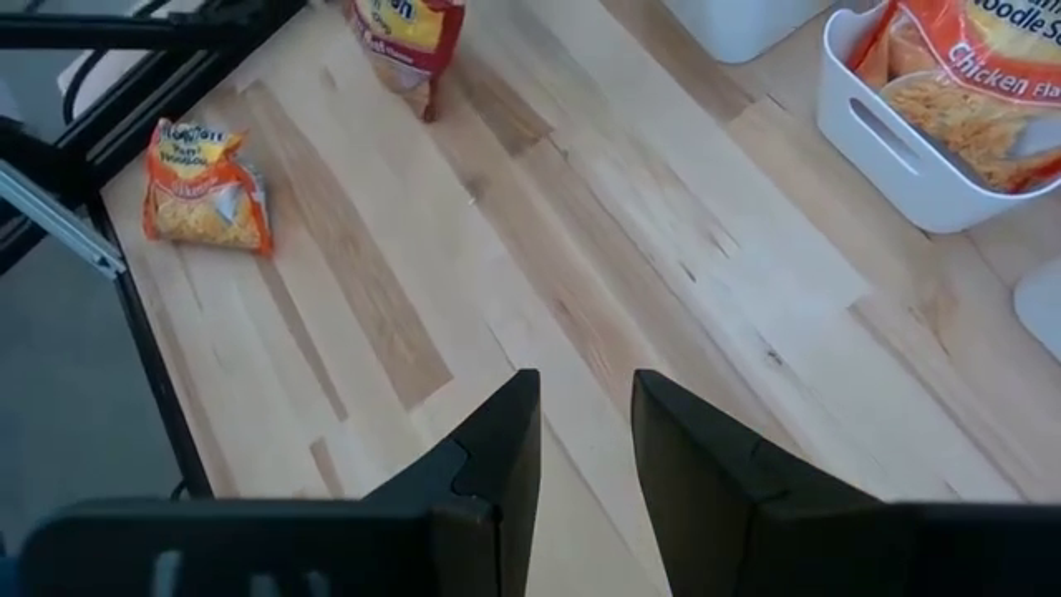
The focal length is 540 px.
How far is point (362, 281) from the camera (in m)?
0.44
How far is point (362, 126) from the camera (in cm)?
47.6
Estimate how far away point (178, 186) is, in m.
0.46
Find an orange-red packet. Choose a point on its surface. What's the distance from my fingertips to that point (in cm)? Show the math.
Where the fingertips would meet: pixel (591, 394), depth: about 10.9 cm
Orange-red packet: pixel (204, 201), depth: about 45.3 cm
Forward = object depth - fingertip depth = 45.3 - 10.9 = 34.4 cm
Right of the fingertips: about -29.6 cm
Down from the fingertips: about -10.5 cm
Total distance = sqrt(forward^2 + right^2 + down^2) = sqrt(34.4^2 + (-29.6)^2 + (-10.5)^2) = 46.6 cm
